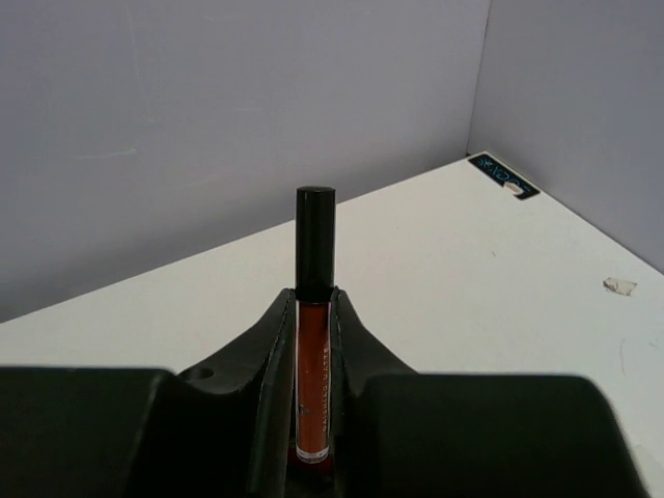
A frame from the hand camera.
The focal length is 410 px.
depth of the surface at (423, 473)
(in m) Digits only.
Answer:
0.029
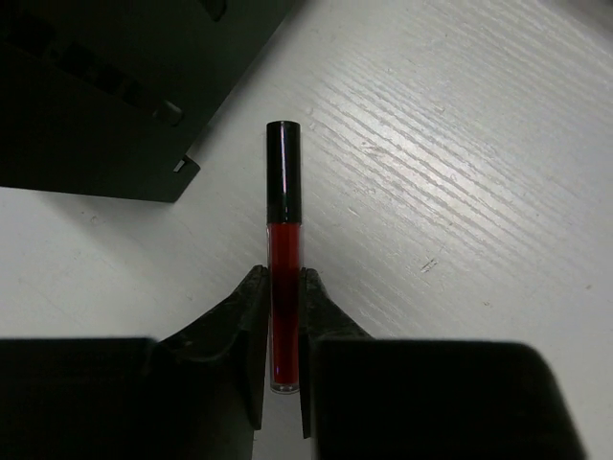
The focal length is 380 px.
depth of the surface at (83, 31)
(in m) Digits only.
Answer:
0.072
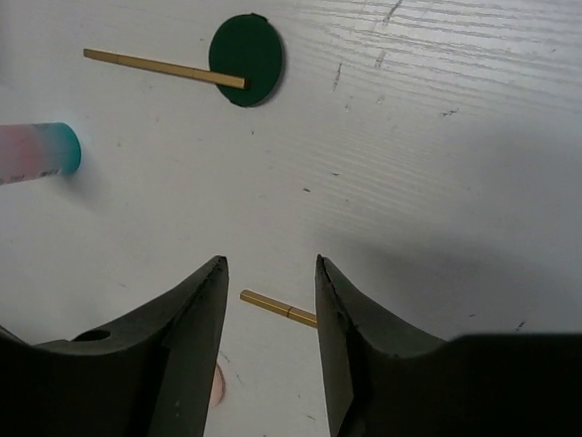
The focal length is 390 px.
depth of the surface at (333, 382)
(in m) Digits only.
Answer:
0.097
